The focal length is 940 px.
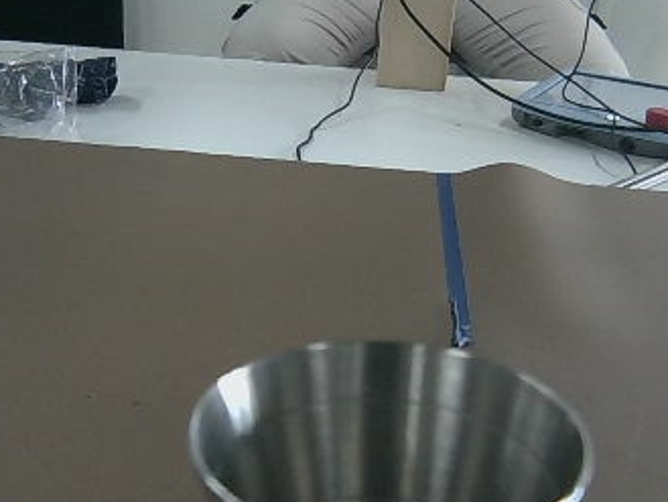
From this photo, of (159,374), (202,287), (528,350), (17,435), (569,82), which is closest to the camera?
(17,435)

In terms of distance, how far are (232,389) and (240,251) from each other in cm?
33.4

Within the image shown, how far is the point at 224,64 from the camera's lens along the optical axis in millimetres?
1343

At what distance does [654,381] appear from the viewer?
1.469 ft

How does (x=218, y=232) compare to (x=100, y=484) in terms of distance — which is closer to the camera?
(x=100, y=484)

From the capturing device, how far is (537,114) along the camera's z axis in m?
1.131

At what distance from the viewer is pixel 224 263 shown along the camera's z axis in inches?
20.88

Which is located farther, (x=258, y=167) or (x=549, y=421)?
(x=258, y=167)

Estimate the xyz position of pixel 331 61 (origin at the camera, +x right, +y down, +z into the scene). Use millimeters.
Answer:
(-3, -291, 1450)

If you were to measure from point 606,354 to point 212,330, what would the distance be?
0.193 metres

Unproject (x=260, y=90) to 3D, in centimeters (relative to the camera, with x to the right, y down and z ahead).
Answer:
(-9.5, -20.9, 122.4)

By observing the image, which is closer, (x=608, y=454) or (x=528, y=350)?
(x=608, y=454)

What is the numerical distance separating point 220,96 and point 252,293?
2.407 feet

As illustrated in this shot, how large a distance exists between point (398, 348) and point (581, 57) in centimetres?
130.6

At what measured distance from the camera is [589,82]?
1244 millimetres

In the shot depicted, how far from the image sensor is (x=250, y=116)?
3.680 ft

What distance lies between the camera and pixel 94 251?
53.2cm

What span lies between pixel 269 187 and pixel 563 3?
103.3 cm

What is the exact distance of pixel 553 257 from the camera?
1.862 feet

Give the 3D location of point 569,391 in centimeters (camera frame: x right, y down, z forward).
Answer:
(10.7, 6.4, 43.5)

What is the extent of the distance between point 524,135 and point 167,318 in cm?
74.2

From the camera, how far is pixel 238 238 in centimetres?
56.3

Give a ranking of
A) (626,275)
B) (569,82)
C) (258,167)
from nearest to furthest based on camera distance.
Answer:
(626,275) < (258,167) < (569,82)
